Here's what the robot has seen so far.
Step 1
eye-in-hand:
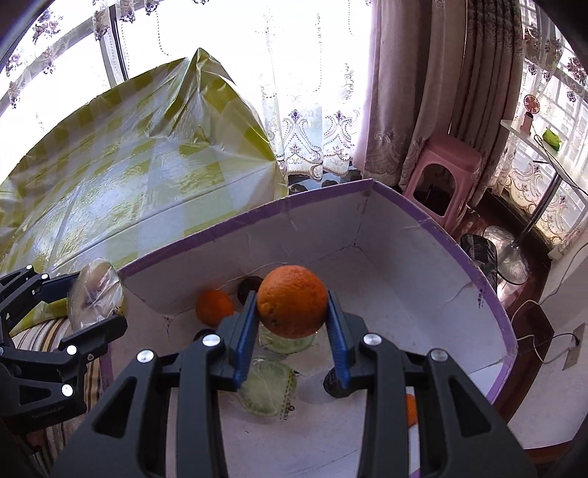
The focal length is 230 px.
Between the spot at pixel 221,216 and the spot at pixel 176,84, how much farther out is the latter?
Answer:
16.0 centimetres
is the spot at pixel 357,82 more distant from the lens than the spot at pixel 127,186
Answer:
yes
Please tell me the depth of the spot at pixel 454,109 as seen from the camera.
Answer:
88.3 centimetres
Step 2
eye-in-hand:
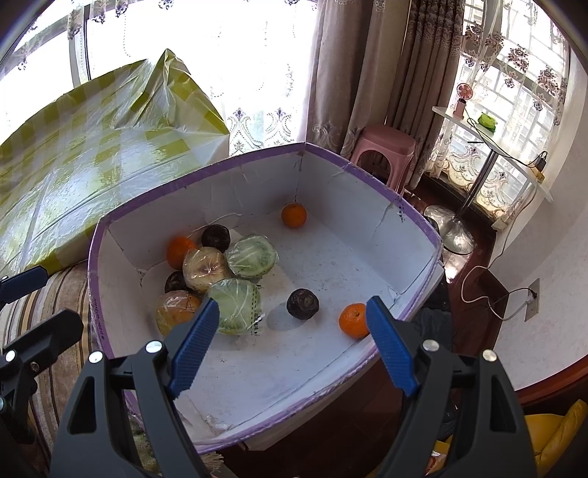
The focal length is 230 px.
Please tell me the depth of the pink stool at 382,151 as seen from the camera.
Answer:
98.7 centimetres
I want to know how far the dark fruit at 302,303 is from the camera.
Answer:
25.0 centimetres
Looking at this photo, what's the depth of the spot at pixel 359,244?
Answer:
32.1 centimetres
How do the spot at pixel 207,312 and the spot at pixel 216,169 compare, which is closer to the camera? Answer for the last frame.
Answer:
the spot at pixel 207,312
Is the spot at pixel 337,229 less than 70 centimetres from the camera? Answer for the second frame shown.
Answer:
yes
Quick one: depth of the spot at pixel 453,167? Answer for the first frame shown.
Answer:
76.2 centimetres
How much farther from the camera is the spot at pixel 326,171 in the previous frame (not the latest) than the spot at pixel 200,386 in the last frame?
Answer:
97.5 centimetres
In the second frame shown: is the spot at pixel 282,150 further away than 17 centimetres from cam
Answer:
yes
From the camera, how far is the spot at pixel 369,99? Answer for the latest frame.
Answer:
85.5 centimetres
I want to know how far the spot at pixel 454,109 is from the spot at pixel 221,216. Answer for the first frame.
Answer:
140.5 centimetres
